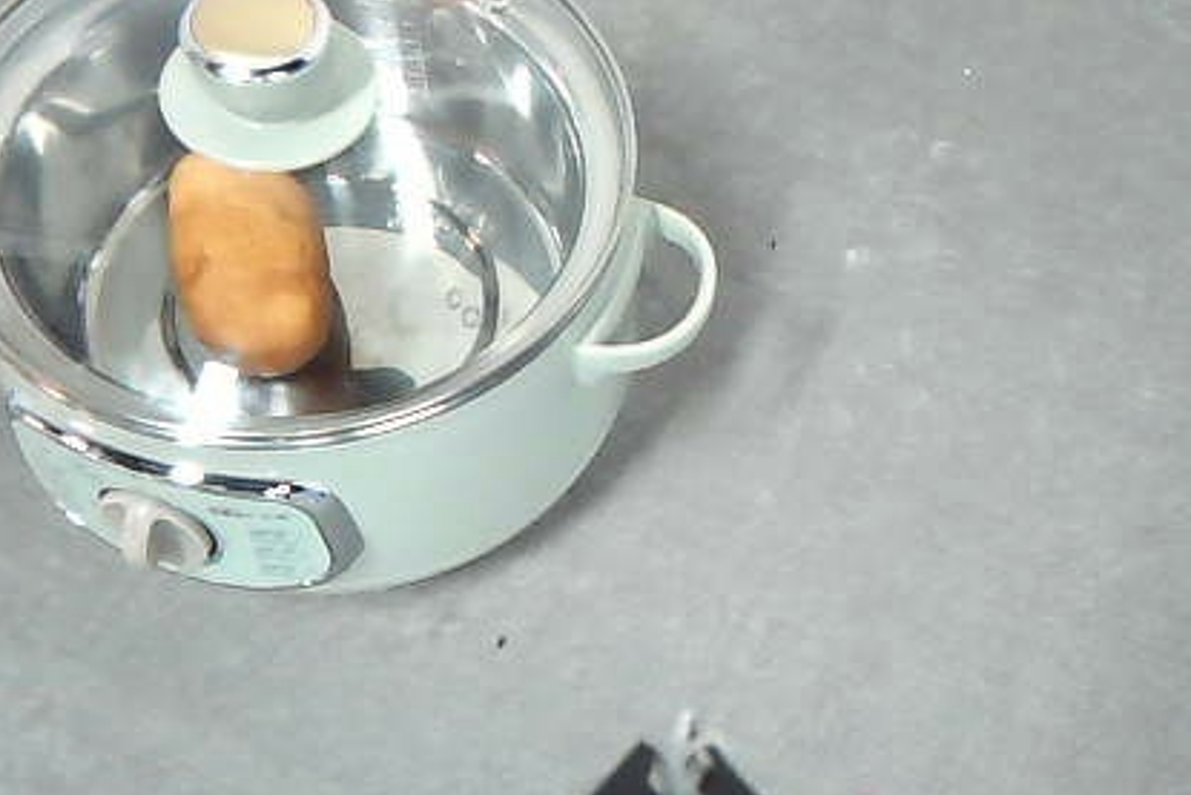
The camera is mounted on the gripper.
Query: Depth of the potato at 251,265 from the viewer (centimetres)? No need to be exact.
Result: 46 cm
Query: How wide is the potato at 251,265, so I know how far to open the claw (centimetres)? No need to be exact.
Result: 5 cm
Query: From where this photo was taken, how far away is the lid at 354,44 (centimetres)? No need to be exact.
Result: 43 cm
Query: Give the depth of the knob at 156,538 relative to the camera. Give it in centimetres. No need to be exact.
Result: 43 cm
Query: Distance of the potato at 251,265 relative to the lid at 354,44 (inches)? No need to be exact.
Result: 3 in
